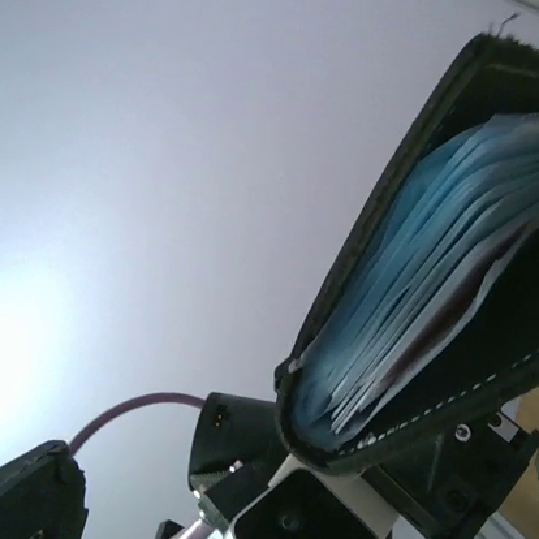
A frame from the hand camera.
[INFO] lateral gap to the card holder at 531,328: 3.3 centimeters right.
